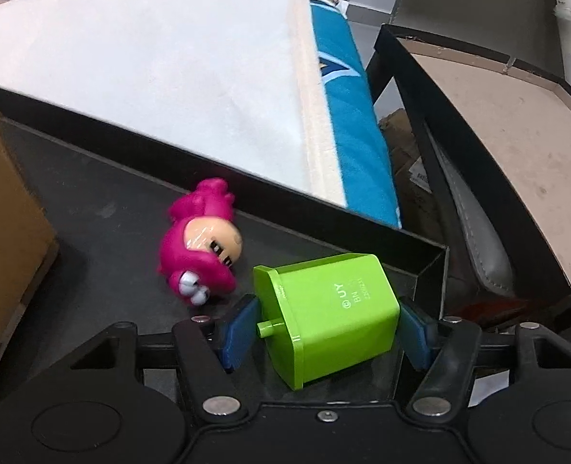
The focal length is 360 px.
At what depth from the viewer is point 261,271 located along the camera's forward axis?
12.9cm

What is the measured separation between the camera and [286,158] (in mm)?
229

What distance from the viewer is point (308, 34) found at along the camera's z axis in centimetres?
31.1

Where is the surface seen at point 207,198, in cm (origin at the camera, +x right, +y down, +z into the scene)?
(-3.9, -1.6, 17.5)

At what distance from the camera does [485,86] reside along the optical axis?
389 millimetres

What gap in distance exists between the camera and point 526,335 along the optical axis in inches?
2.91

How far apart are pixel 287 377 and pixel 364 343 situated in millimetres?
31

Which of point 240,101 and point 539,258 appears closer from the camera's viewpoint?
point 539,258

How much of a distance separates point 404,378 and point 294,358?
7.8 centimetres

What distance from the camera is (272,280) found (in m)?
0.122

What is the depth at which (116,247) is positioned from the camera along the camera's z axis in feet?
0.604

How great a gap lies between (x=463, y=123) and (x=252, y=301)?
237mm

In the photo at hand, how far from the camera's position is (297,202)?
18.2 centimetres

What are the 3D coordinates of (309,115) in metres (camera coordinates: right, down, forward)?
(0.016, -0.084, 0.251)

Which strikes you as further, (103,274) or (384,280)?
(103,274)

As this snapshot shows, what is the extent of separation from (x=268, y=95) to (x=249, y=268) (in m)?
0.141

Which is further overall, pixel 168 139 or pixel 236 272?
pixel 168 139

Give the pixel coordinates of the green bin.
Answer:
[330,313]
